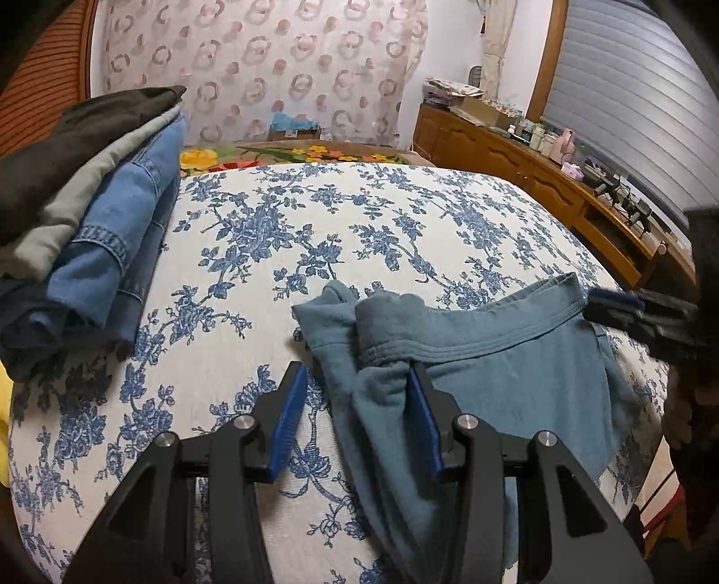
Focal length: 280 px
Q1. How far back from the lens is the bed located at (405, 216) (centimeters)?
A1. Close to 25.6 cm.

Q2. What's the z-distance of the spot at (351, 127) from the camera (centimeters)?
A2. It's roughly 175.9 cm from the lens.

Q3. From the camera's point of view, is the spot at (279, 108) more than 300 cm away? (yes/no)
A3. no

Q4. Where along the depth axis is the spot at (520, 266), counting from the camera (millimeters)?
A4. 238 mm, roughly.

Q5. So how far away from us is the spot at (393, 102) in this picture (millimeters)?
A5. 1672 mm.

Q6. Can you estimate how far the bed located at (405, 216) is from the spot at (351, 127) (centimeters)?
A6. Looks like 191.1 cm.

